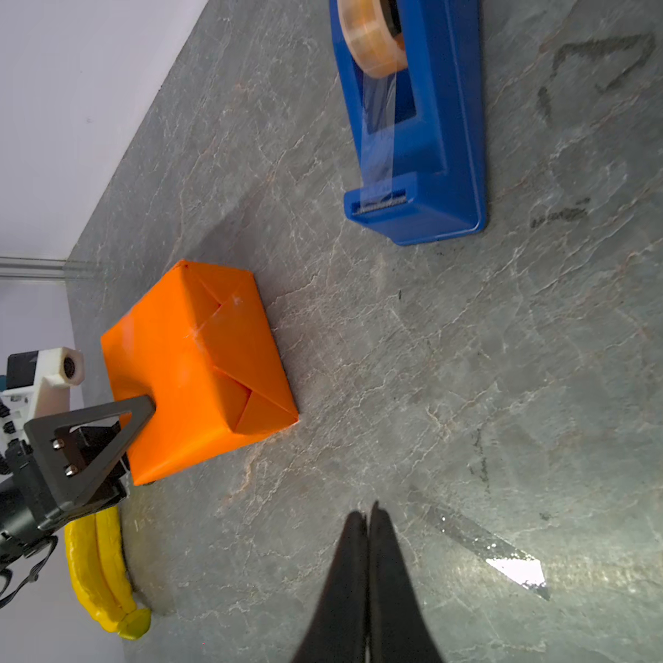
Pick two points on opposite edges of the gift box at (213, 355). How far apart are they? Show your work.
Real size ≈ 15.8 cm
Edges: (112, 389), (272, 337)
Size in pixels = √((272 - 112)² + (389 - 337)²) = 168 px
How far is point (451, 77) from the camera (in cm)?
18.0
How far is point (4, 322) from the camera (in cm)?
68.8
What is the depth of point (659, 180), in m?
0.164
